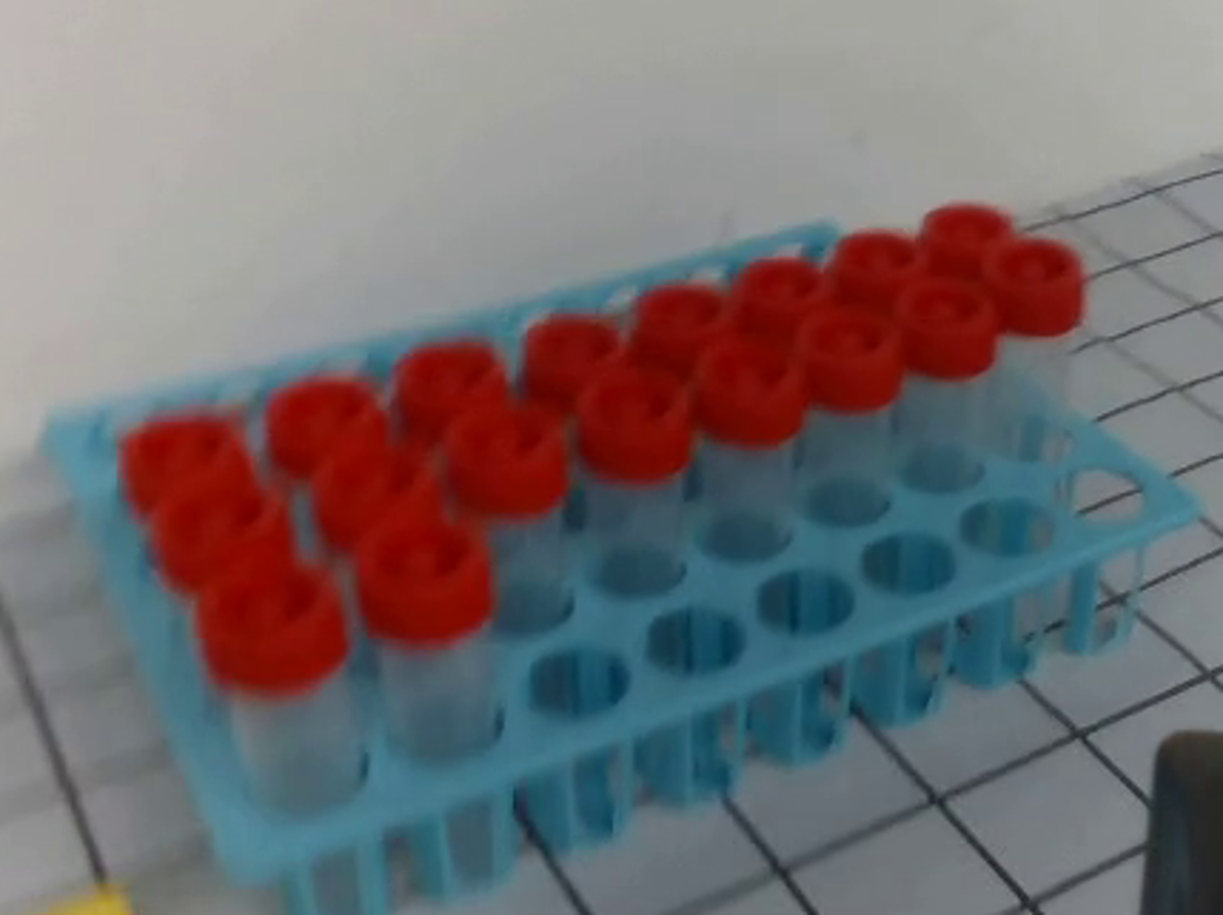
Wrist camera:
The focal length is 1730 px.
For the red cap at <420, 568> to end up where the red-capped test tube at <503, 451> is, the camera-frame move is 0.01 meters to the right, 0.03 meters up and 0.03 meters forward.
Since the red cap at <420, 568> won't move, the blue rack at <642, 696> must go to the left in the image to meet it.
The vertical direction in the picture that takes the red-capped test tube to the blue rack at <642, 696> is down.
